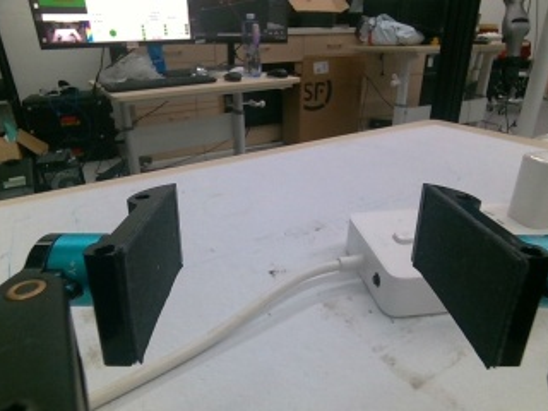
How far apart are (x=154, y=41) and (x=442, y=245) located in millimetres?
1764

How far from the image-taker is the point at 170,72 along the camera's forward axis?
1759 millimetres

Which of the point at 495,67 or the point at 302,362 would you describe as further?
the point at 495,67

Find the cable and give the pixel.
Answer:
[245, 315]

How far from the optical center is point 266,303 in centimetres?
23.3

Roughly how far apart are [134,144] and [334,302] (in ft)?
5.559

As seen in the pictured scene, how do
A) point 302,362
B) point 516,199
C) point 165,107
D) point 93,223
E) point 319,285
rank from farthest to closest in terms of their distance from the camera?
point 165,107 > point 93,223 > point 516,199 > point 319,285 > point 302,362

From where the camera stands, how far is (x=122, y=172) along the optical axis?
7.593 ft

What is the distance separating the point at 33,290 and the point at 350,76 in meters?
2.950

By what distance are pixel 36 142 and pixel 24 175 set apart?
107.1 cm

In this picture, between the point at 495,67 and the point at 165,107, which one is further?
the point at 495,67

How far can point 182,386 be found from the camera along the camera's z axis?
186mm

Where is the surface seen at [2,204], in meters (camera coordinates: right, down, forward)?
(-0.290, -0.001, 0.387)

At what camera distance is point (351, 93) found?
2842 mm

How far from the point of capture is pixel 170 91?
1398mm

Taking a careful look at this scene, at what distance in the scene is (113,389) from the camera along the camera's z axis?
18.1 cm

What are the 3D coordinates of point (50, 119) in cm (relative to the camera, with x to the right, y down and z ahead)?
(-147.0, -56.8, 239.6)

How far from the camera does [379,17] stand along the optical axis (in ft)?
7.516
